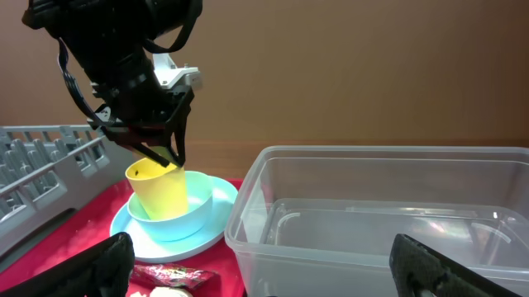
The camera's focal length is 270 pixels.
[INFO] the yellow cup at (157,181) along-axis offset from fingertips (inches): 8
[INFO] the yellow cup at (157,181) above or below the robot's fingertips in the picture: above
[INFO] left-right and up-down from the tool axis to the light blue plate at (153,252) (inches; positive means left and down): +5, +7
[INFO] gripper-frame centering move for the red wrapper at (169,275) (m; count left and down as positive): +0.10, +0.18
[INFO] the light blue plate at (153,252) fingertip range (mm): 286
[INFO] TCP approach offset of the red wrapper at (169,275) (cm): 13
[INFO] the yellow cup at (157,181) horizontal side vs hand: left
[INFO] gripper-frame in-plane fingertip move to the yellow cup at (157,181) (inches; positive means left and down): +5, +4
